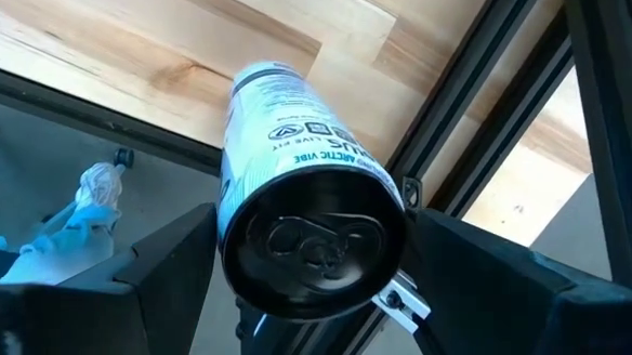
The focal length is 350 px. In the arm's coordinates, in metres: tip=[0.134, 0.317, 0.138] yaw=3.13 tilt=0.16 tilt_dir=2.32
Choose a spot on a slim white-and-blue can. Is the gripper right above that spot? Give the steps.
Slim white-and-blue can: pixel (297, 149)
Where the gripper would land: (324, 220)
Gap right in the image ≈ -0.009 m
Gap up in the image ≈ 0.025 m
Image right, in the arm's axes = (cos(yaw), sin(yaw)) = (cos(3.13), sin(3.13)) = (-1.000, 0.012)
Image up, in the arm's axes = (-sin(yaw), cos(yaw)) = (-0.012, -1.000)
Move = gap right * image right + gap up * image up = -0.009 * (-1.000, 0.012) + 0.025 * (-0.012, -1.000) = (0.009, -0.025) m
Target = tip + move = (0.134, 0.317) + (0.009, -0.025) = (0.143, 0.292) m
Length of the move = sqrt(0.009^2 + (-0.025)^2) = 0.027 m
Lined up (within 0.02 m)? 0.027 >= 0.02, so no
